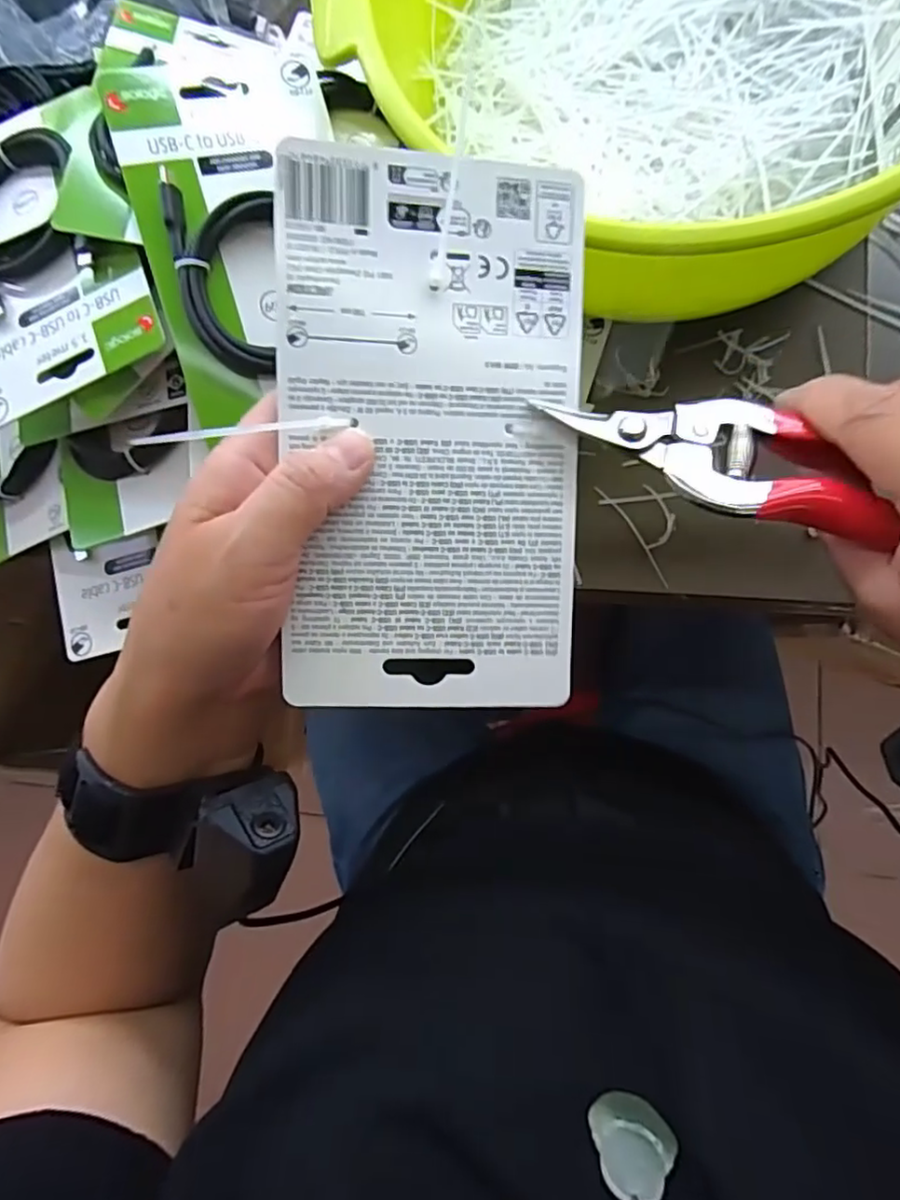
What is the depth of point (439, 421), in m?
0.203
